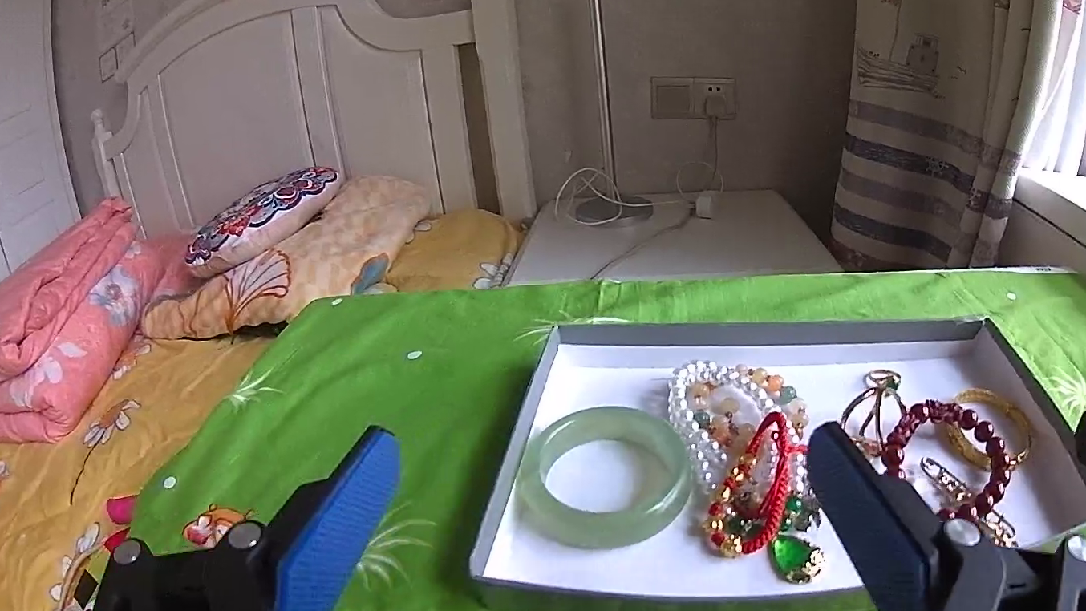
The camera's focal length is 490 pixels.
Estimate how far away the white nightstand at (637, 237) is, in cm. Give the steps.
Physical span ~ 51.1 cm
Edges: (525, 241), (811, 231)
Span in pixels = sqrt((811 - 525)**2 + (241 - 231)**2) = 286 px
Depth = focal length * physical span / span in pixels = 490 * 51.1 / 286 = 87.5 cm
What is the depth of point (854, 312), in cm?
33.7
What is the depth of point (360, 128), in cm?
95.9
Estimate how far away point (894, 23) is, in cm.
57.8
